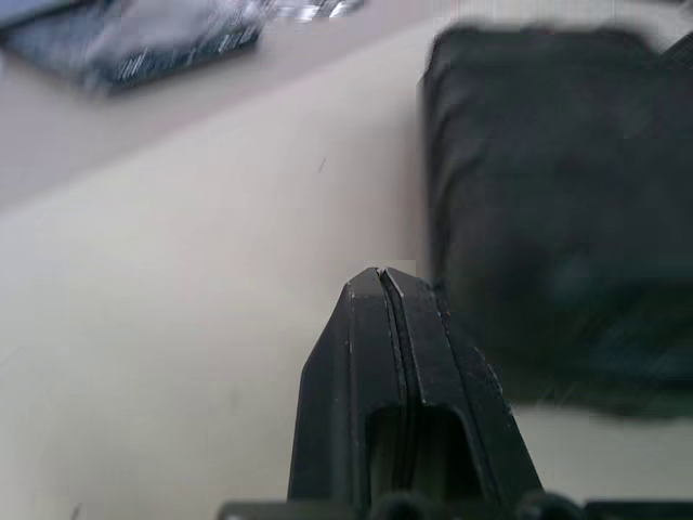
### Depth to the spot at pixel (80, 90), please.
~31.5 centimeters.

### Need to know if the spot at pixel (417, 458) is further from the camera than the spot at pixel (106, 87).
No.

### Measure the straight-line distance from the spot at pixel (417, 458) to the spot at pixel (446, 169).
~13.1 centimeters.

